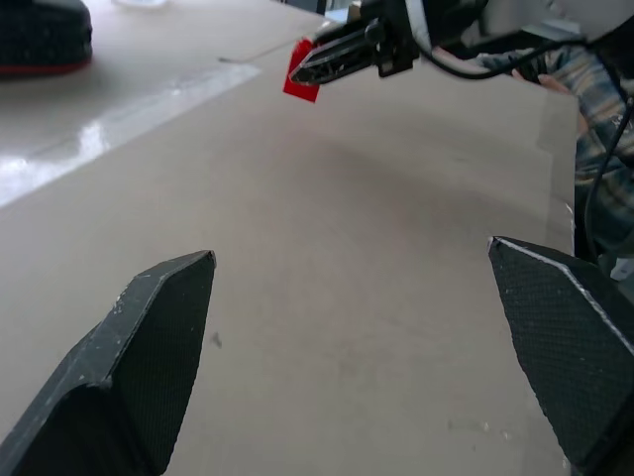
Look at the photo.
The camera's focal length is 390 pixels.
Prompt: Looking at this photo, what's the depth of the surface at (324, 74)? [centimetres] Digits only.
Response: 30.4

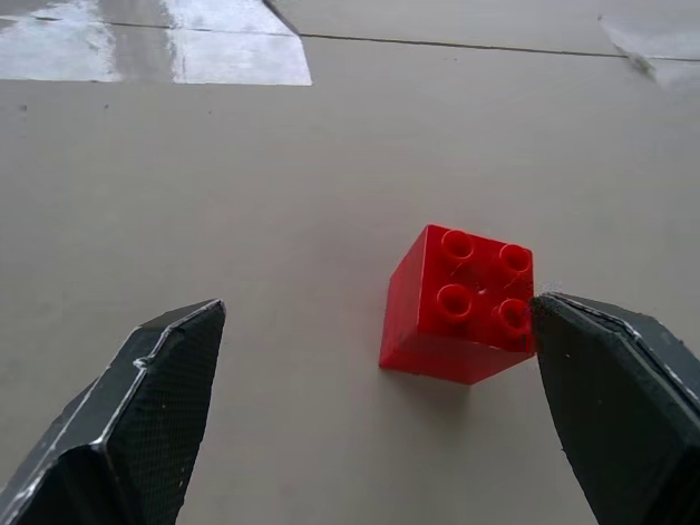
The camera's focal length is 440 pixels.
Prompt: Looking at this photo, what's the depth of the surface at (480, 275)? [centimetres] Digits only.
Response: 11.0

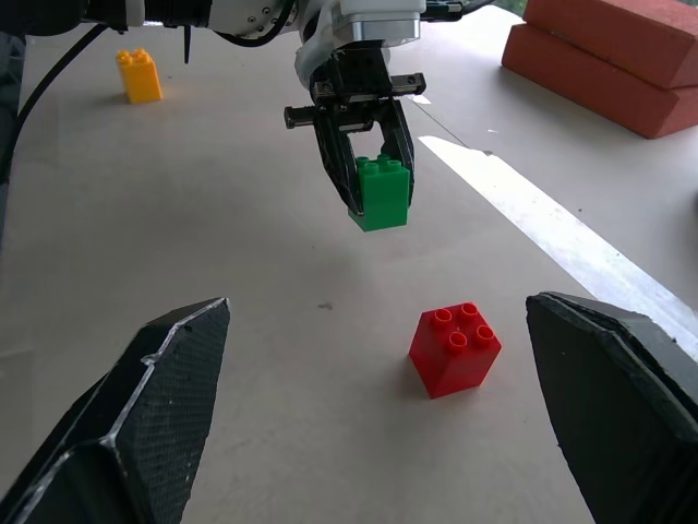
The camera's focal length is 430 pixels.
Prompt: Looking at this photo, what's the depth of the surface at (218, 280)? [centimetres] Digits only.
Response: 26.9

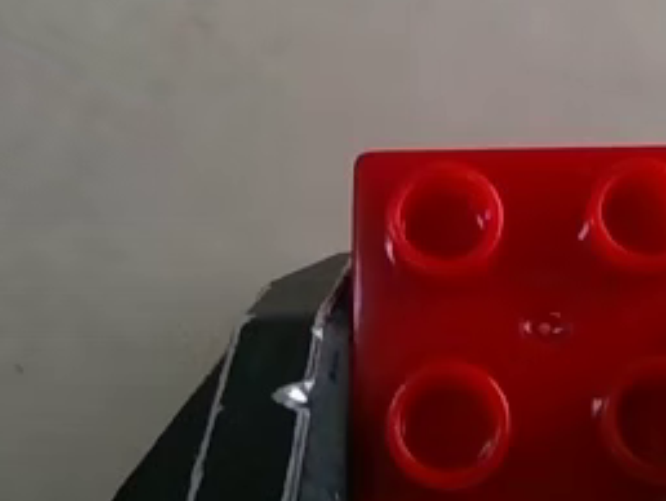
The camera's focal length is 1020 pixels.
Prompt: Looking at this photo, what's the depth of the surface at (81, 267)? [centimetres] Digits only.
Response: 11.9

